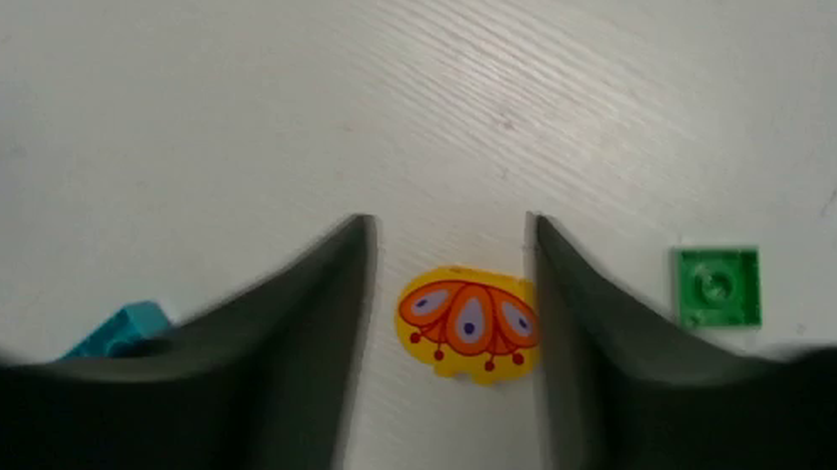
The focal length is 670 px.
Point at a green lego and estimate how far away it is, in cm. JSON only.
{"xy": [717, 278], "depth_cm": 26.9}
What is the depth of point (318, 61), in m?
0.32
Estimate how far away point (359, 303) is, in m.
0.14
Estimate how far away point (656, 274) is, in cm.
28.9
